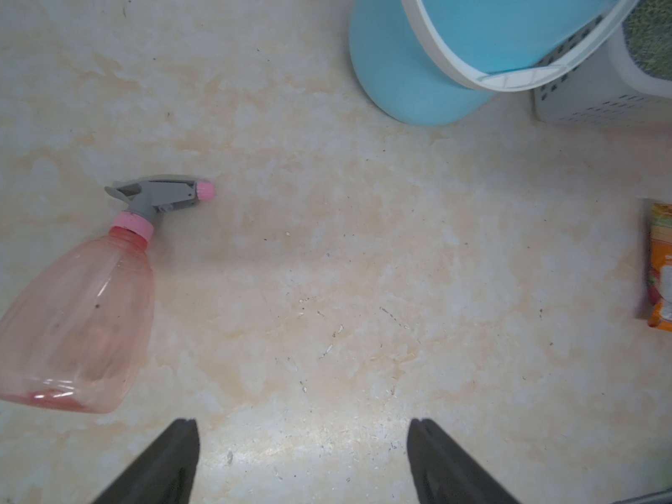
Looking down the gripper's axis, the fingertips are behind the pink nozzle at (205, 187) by 19.8 cm.
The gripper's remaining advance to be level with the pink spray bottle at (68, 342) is 7.5 cm.
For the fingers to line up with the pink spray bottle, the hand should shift 14.2 cm left.
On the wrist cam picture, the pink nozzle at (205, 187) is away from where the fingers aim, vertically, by 3.2 cm up.
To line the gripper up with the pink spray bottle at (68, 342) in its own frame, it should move 14.2 cm left and 3.1 cm down.
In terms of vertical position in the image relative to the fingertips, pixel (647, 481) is further down.
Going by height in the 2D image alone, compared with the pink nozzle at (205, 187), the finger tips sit lower.
